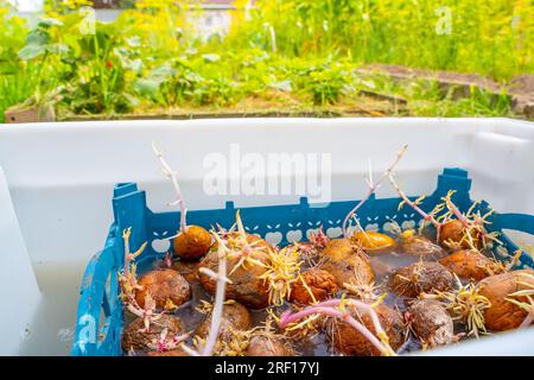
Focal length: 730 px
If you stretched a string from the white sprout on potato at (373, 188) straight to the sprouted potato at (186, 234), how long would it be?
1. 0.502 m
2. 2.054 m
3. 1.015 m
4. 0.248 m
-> 4. 0.248 m
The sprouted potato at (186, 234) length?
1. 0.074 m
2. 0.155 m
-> 2. 0.155 m
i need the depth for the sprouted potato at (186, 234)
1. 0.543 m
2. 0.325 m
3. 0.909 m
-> 3. 0.909 m
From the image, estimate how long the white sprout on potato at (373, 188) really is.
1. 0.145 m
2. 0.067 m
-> 1. 0.145 m
